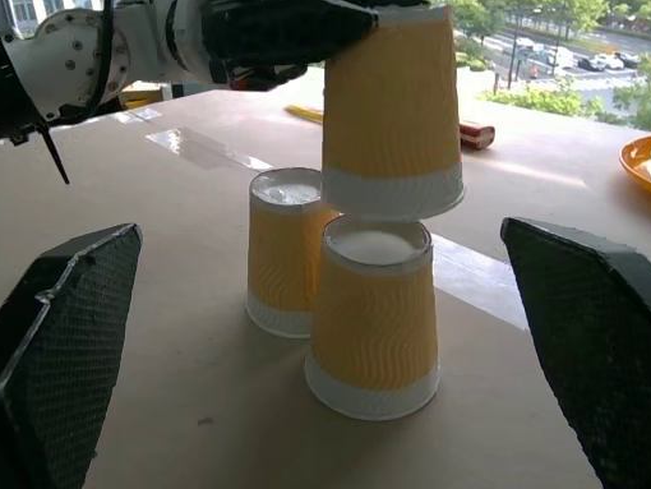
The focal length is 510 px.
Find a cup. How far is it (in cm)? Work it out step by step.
Position in the image: (372, 364)
Edges: (314, 317), (435, 317)
Size in pixels = 435 − 314 = 121 px
Real size ≈ 5.9 cm
Depth = focal length × real size ÷ size in pixels = 510 × 5.9 ÷ 121 = 24.9 cm
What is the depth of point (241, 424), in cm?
25.2
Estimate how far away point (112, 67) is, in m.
0.30
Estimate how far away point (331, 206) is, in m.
0.24
